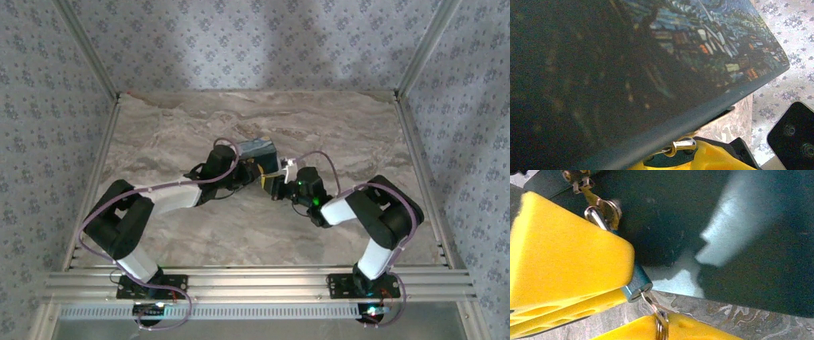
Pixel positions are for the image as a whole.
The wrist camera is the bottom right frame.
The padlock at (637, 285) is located 26 millimeters from the end effector's fingertips.
